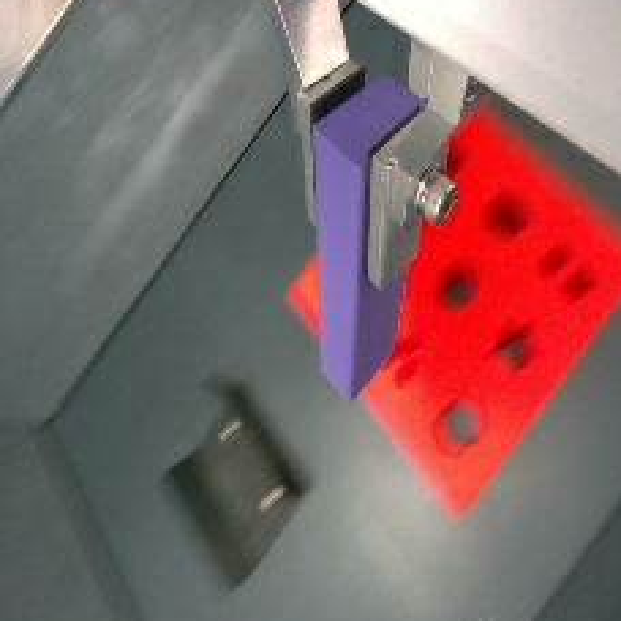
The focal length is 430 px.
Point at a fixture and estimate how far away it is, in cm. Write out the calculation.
Location: (246, 478)
Opposite edges: (187, 506), (282, 452)
Size in pixels = √((282 − 187)² + (506 − 452)²) = 109 px
Real size ≈ 11.4 cm
Depth = focal length × real size / size in pixels = 430 × 11.4 / 109 = 45.0 cm
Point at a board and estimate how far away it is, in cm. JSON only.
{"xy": [505, 281], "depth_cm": 38.7}
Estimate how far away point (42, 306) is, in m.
0.514
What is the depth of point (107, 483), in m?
0.517
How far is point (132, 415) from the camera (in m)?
0.523
